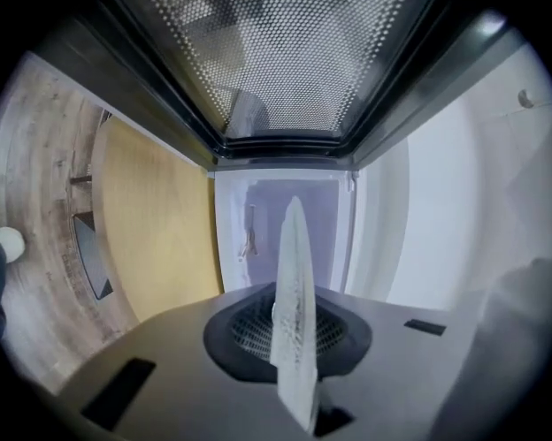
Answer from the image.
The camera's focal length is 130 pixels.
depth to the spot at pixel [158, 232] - 12.3cm.
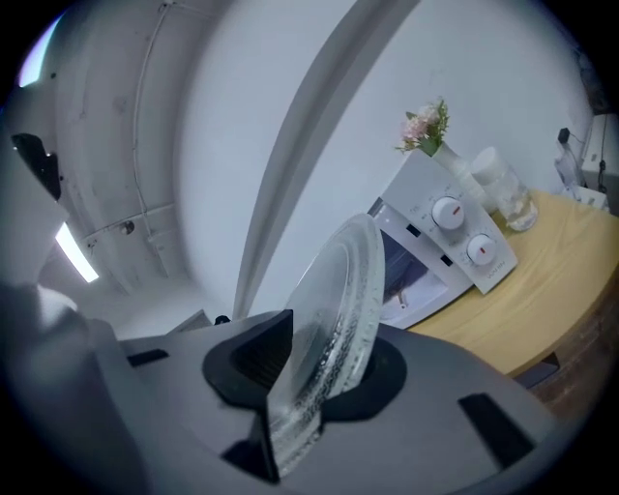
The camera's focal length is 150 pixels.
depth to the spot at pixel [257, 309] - 165.2cm.
